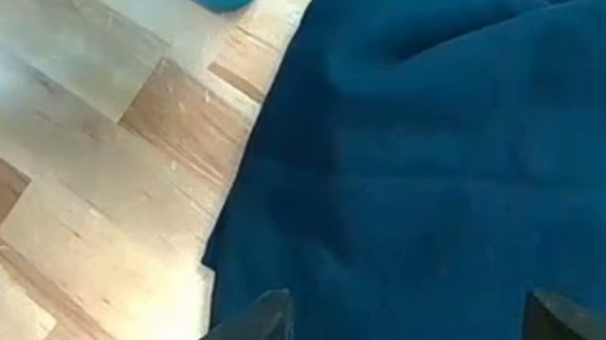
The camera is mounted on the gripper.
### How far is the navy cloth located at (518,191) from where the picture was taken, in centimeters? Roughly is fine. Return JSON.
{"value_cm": 25}

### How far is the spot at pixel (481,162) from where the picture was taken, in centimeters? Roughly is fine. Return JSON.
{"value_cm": 25}

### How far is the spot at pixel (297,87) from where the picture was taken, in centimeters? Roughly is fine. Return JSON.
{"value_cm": 26}

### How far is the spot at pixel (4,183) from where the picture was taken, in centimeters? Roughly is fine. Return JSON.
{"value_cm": 30}

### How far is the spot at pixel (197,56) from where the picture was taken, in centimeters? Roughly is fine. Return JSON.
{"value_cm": 30}

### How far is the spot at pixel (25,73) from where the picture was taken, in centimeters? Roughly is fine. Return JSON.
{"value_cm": 31}

